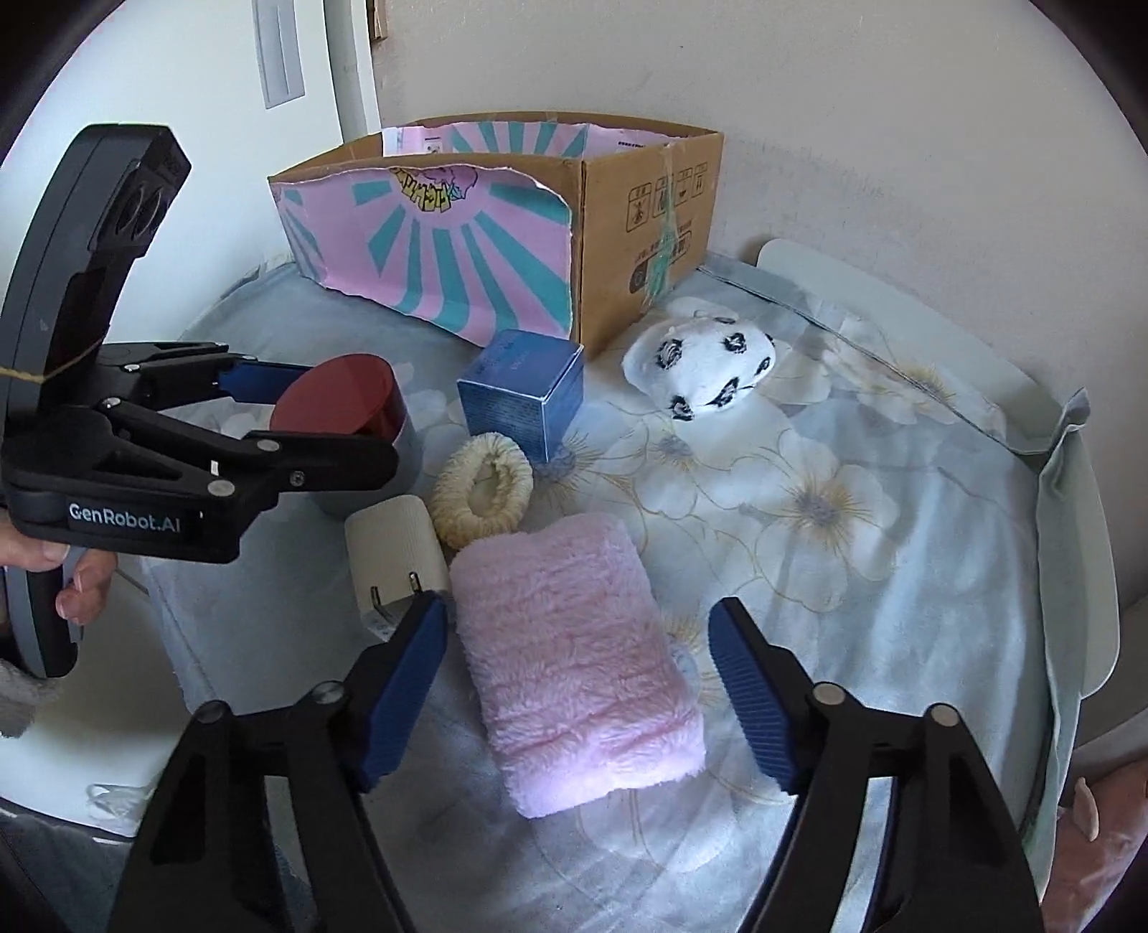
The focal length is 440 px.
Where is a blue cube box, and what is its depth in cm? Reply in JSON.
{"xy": [521, 395], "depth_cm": 15.1}
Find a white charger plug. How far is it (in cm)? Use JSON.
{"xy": [395, 557], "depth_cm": 11.9}
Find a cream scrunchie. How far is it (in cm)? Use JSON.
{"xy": [485, 492], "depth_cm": 15.7}
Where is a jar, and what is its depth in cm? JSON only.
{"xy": [338, 406], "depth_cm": 13.6}
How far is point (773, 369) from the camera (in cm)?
20.4
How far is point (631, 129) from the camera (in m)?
0.226
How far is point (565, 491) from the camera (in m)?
0.163
